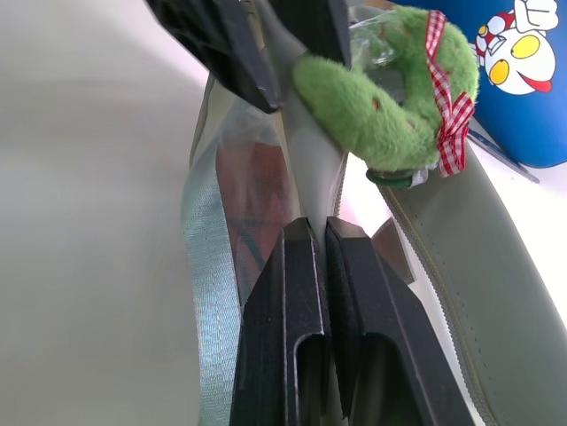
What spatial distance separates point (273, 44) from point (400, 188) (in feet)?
0.21

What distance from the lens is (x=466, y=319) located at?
4.44 inches

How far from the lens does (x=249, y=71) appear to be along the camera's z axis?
3.83 inches

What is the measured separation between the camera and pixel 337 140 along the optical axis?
9.8 centimetres

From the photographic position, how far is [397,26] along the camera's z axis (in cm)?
11.4

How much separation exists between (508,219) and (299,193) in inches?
2.85

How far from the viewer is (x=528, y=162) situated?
0.42 m

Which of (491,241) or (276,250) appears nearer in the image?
(276,250)

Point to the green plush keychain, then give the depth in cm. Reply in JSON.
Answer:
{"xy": [391, 98], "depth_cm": 10.1}

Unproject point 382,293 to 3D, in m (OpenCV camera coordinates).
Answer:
(0.019, 0.015, 0.064)

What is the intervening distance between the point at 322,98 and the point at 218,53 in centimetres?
3.4

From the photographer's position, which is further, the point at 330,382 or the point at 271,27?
the point at 271,27

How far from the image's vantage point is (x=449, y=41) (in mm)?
110

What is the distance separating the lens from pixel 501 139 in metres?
0.42

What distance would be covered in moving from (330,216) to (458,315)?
2.35 inches

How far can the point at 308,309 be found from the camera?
61 mm

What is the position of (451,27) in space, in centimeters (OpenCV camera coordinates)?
(5.5, -5.9, 11.2)
